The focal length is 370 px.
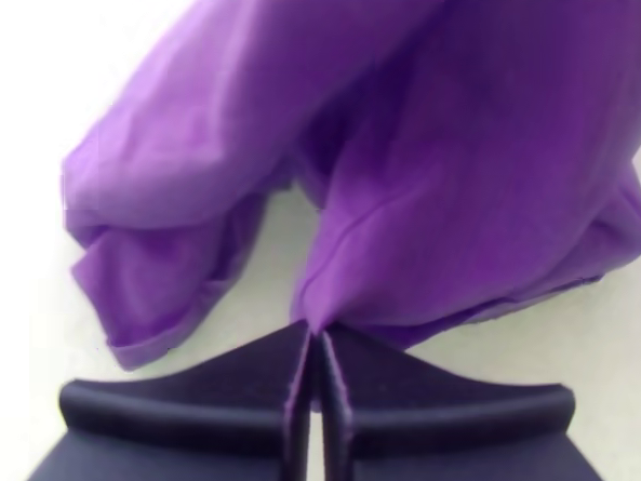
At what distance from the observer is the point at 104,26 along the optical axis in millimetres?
238

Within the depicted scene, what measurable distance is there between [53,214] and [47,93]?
114mm

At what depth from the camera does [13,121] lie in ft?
0.739

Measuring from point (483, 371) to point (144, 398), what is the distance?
183mm

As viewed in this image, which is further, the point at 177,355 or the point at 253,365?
the point at 177,355

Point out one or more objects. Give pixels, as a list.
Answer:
- shirt [492, 150]

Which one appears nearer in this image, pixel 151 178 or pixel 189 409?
pixel 189 409

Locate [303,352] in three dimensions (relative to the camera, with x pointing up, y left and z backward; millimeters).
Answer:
(-24, 4, -77)

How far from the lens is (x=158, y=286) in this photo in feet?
0.574

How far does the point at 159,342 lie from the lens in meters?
0.179

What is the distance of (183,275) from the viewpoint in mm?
177

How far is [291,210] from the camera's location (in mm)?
199

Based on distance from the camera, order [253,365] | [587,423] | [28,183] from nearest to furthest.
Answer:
[253,365] → [587,423] → [28,183]

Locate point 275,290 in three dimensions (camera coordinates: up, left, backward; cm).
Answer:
(-2.6, 2.3, -19.0)

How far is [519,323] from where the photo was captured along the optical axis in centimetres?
18.1

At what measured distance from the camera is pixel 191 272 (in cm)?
17.9

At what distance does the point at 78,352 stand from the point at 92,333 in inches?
0.71

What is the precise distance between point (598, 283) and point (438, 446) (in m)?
0.212
